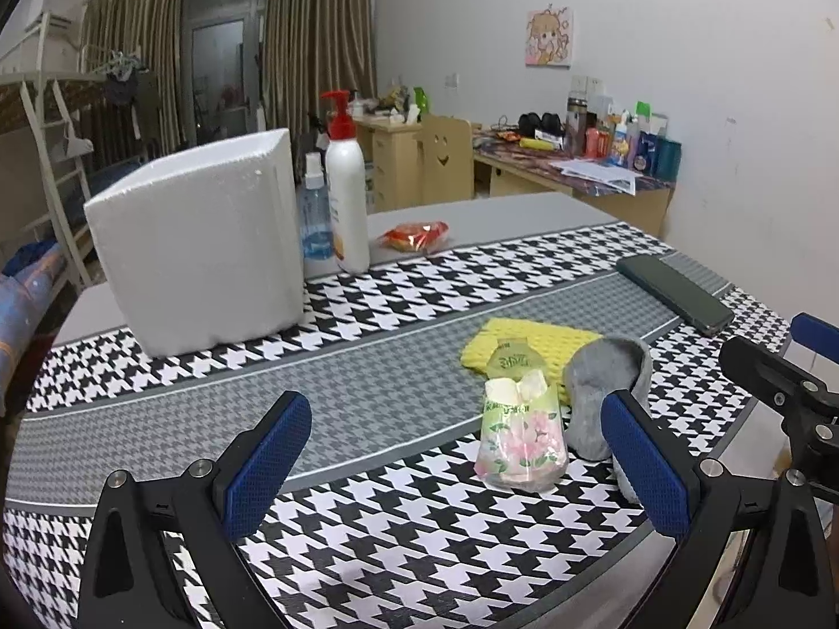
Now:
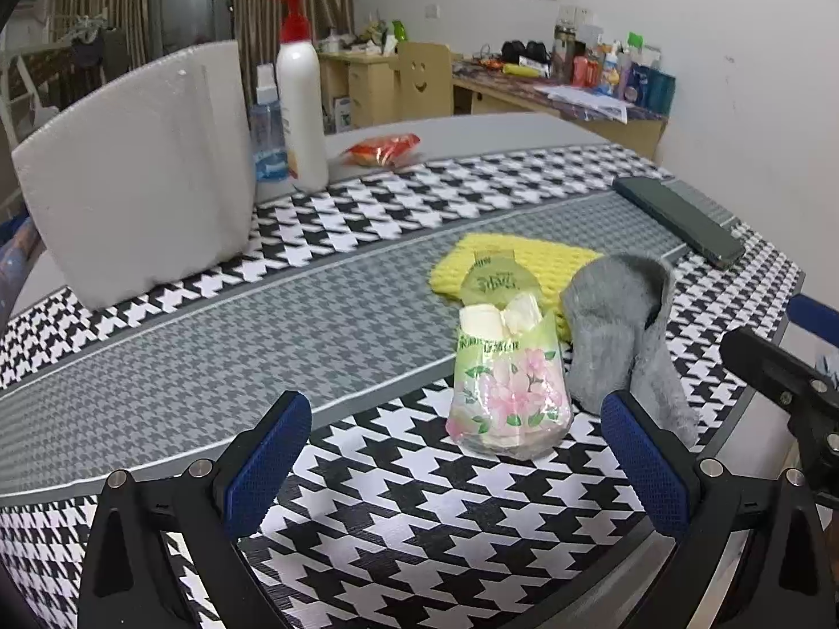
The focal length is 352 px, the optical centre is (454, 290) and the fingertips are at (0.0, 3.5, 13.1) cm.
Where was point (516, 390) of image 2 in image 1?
[527, 440]
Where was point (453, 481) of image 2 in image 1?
[479, 507]
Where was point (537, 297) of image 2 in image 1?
[544, 373]
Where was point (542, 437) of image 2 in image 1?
[545, 474]
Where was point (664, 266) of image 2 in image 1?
[642, 346]
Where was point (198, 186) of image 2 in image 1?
[267, 269]
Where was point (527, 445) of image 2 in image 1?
[534, 480]
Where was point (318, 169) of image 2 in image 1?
[362, 254]
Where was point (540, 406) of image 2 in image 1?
[544, 452]
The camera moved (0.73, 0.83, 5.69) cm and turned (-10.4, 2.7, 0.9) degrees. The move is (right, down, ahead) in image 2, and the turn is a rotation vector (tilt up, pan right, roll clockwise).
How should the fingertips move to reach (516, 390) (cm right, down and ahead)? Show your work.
Match in image 1: (527, 440)
Lens distortion: too large to triangulate
Estimated depth ≈ 13.9 cm
Right of the camera ≈ 2.5 cm
Down from the camera ≈ 4.1 cm
Offset = (right, down, depth) - fingertips = (2.5, 4.1, 13.9) - (0.0, 3.5, 13.1) = (2.5, 0.6, 0.8) cm
Is that point where the fingertips would close? maybe
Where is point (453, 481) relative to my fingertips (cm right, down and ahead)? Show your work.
Match in image 1: (479, 507)
Lens distortion: too large to triangulate
Estimated depth ≈ 13.2 cm
Right of the camera ≈ -0.1 cm
Down from the camera ≈ 8.0 cm
Offset = (right, down, depth) - fingertips = (-0.1, 8.0, 13.2) - (0.0, 3.5, 13.1) = (-0.1, 4.5, 0.1) cm
Is that point where the fingertips would close? no
